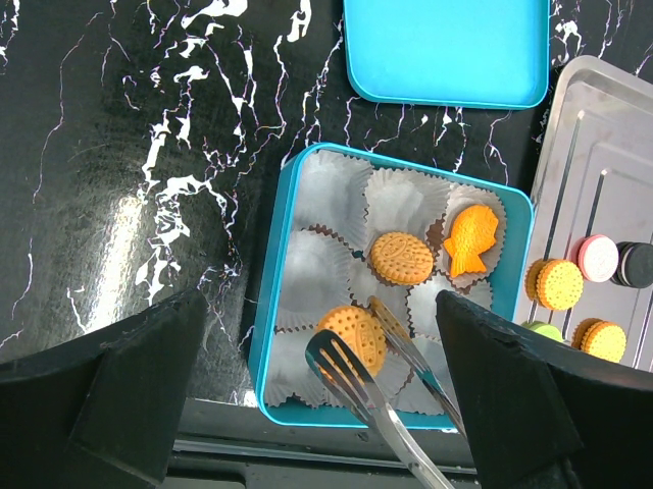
Lateral offset, tool tip to the pink cookie near (x=597, y=254)? No need to be exact.
Answer: Right by 26 cm
What's the along-axis gap between the gripper tips and the orange cookie near (x=402, y=259)? No need to be exact.
Answer: 10 cm
Should you shift left or right to be lined up with the blue box near (x=291, y=413)?
Answer: Left
Give the horizontal offset in the image from the fingertips to the orange cookie near (x=402, y=259). No need to be exact.
Answer: Right by 6 cm
Tool tip moves 32 cm along its heading. Still short of the pink cookie near (x=597, y=254) afterwards? Reply YES or NO.
Answer: NO
